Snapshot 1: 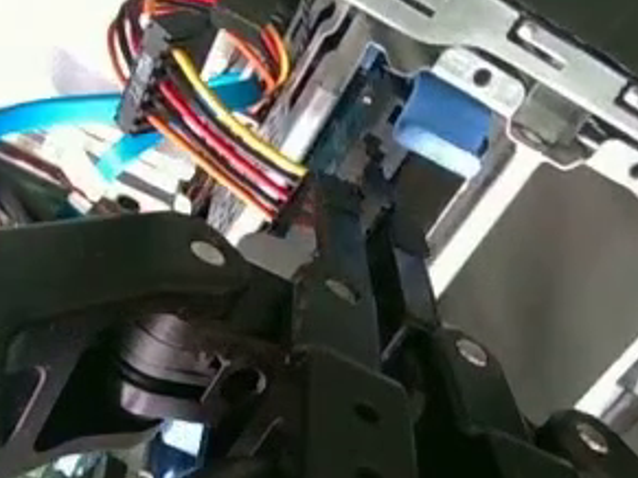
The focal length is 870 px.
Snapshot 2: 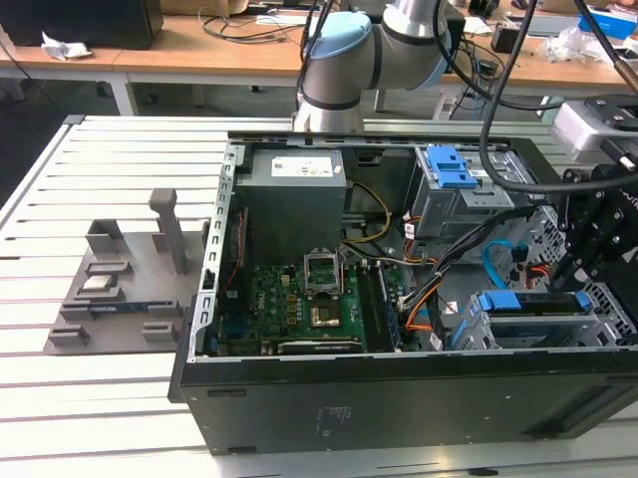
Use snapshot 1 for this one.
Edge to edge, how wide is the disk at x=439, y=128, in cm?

about 1.7 cm

